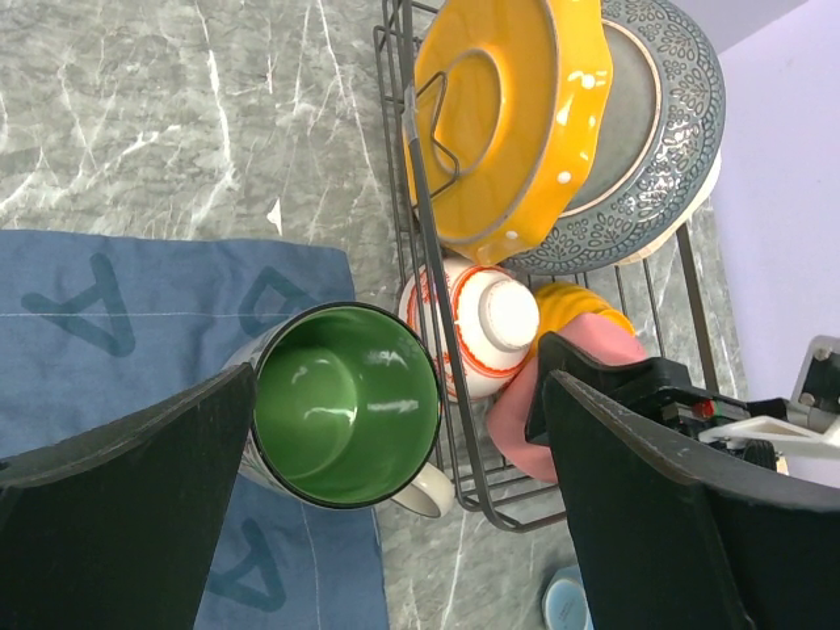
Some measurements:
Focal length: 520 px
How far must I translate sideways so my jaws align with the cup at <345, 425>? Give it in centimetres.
Left: 4.4 cm.
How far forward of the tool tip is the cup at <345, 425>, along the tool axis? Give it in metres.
0.082 m.
